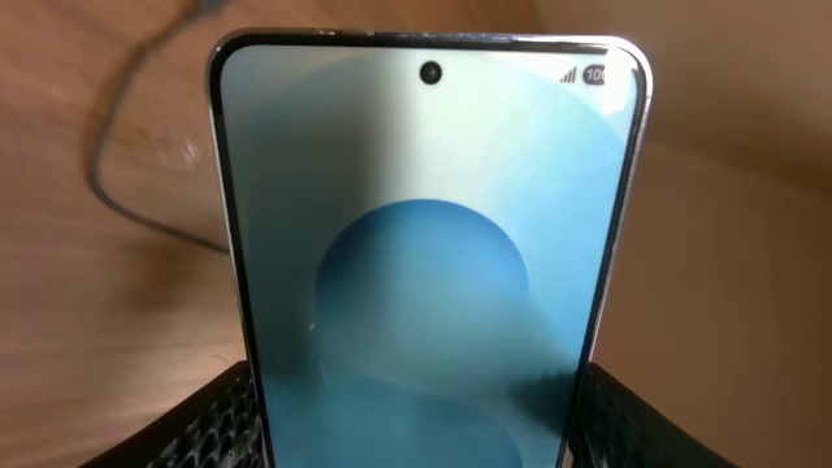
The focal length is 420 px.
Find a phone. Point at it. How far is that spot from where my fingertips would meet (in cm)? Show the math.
Where the fingertips would meet: pixel (412, 384), depth ~ 9.5 cm
Phone: pixel (425, 151), depth ~ 7.2 cm
Ahead = object depth - fingertip depth = 7.2 - 9.5 = -2.3 cm
Right of the fingertips ~ 0.2 cm
Down from the fingertips ~ -4.8 cm
Distance = sqrt(ahead**2 + right**2 + down**2) = sqrt((-2.3)**2 + 0.2**2 + (-4.8)**2) = 5.3 cm
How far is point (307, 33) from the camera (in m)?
0.066
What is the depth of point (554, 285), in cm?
8.2
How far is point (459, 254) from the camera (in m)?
0.079
